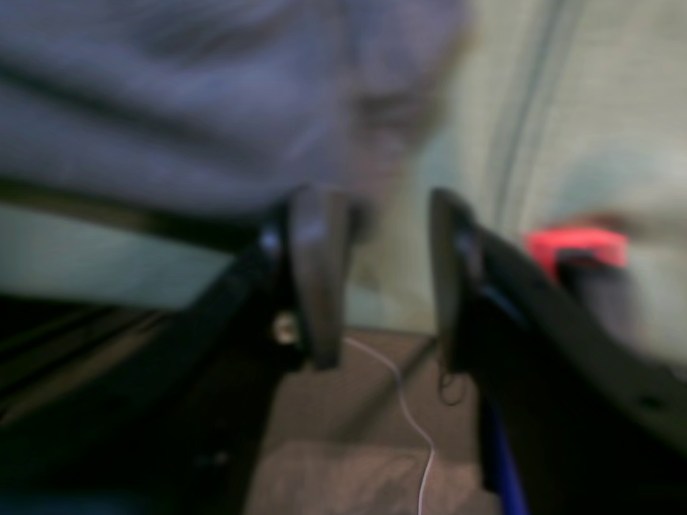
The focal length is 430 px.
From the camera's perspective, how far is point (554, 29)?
0.136 metres

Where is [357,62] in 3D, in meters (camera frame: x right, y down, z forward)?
(0.005, -0.063, 0.141)

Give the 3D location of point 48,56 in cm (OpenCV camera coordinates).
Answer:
(-9.2, -6.3, 14.4)

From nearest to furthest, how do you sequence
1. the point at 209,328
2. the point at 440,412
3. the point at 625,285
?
the point at 209,328 → the point at 625,285 → the point at 440,412

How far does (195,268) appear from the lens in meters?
0.159

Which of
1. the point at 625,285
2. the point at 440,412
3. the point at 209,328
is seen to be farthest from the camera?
the point at 440,412

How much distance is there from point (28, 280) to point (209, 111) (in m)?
0.086

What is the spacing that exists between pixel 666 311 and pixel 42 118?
228 mm

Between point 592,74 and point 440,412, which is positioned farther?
point 440,412

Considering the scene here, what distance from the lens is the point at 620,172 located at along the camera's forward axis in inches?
5.59

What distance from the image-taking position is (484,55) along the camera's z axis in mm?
138

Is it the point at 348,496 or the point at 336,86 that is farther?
the point at 348,496

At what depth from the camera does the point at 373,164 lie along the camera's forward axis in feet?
0.483

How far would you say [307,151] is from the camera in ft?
0.480

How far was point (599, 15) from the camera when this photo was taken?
0.135m

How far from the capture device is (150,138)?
0.149 meters

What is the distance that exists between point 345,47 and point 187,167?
6.5cm

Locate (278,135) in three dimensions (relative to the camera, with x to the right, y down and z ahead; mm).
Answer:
(-21, -40, 146)

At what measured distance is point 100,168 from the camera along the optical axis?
15.1 centimetres

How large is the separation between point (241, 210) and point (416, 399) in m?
0.839

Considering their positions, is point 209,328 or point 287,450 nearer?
point 209,328

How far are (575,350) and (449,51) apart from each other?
4.43 inches
